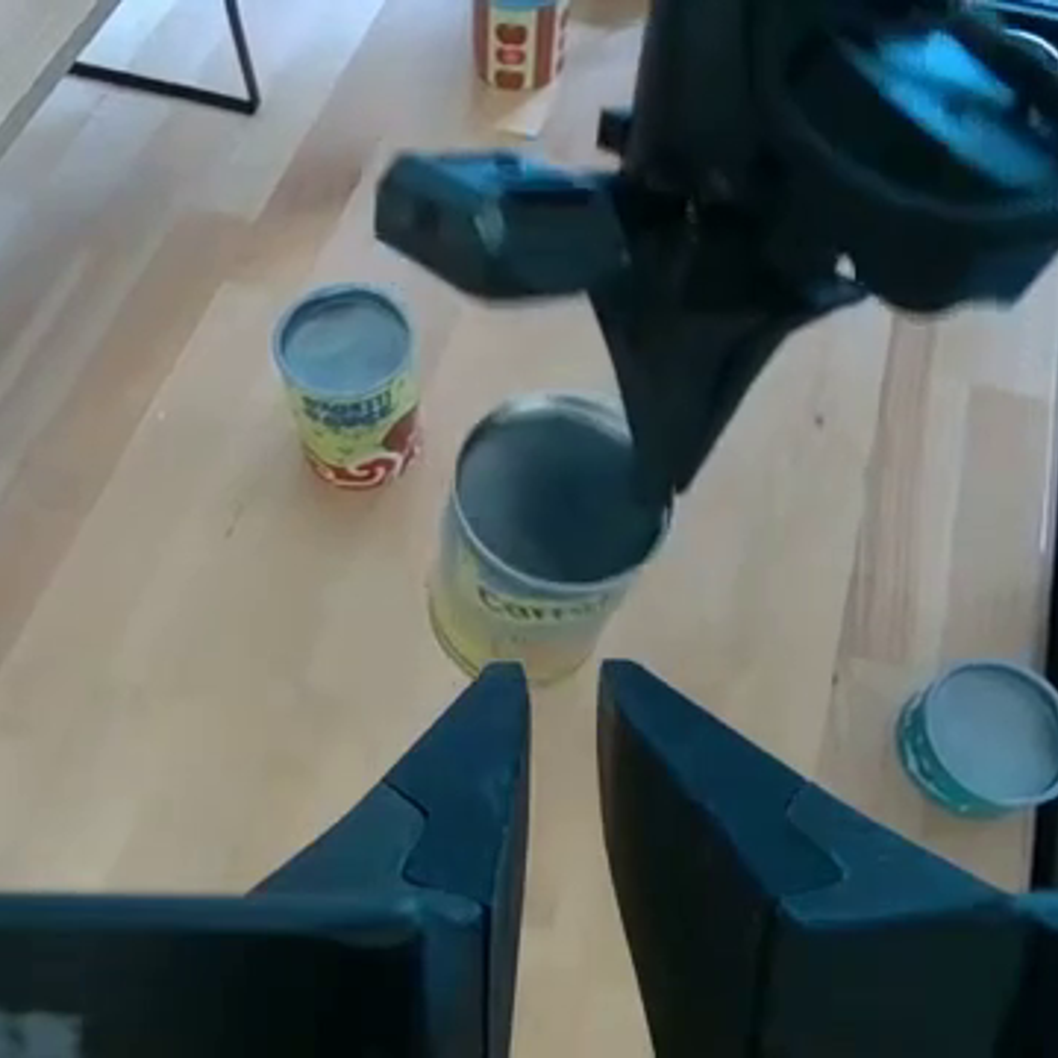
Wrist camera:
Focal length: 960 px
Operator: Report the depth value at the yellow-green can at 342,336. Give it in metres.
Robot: 0.440 m
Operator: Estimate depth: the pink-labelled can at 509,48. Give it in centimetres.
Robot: 60.3 cm
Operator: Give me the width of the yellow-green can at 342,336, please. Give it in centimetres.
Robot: 5.9 cm
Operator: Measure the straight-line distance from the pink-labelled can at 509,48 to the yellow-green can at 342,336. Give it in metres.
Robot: 0.286 m
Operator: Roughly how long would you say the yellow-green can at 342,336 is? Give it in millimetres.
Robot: 100 mm
